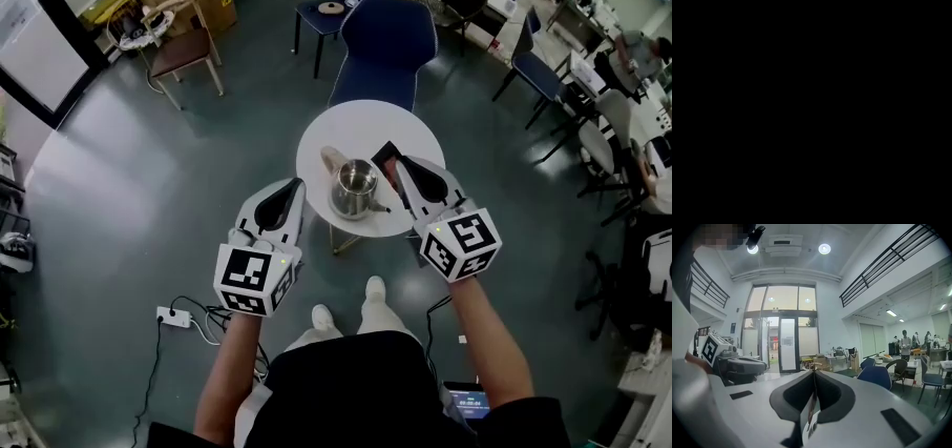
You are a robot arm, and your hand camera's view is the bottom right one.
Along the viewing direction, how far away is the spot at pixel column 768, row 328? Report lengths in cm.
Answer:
about 354 cm
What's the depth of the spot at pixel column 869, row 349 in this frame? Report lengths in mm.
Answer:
about 4341 mm
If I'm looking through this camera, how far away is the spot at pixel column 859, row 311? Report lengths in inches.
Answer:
about 136 in
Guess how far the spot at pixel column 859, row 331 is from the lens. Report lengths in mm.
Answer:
about 3926 mm
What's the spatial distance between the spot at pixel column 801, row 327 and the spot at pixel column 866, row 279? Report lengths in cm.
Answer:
about 367 cm
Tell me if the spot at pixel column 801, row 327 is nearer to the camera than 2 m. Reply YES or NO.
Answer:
NO
